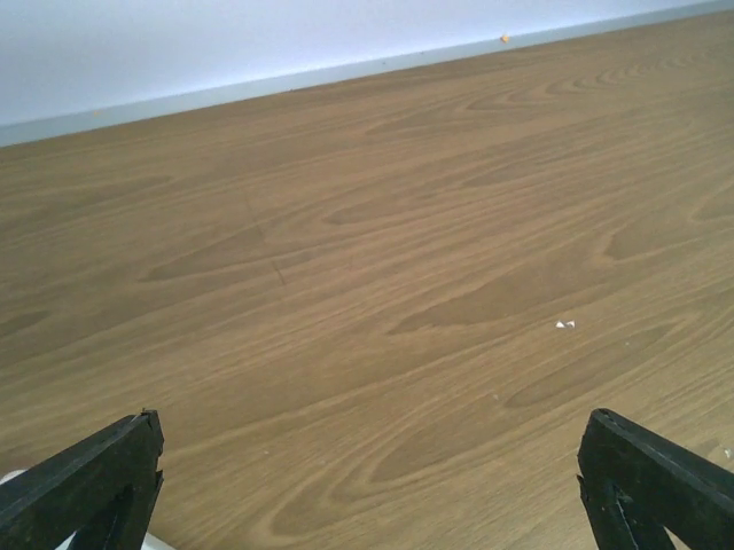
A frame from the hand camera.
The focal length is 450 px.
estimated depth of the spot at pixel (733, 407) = 315 mm
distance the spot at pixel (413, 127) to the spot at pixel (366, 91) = 53 mm
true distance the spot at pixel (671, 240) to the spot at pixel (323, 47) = 335 mm
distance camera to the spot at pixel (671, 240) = 374 mm
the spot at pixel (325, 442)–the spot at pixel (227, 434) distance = 54 mm
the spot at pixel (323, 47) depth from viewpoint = 380 mm
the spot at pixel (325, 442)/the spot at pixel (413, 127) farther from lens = the spot at pixel (413, 127)
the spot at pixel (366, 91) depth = 382 mm
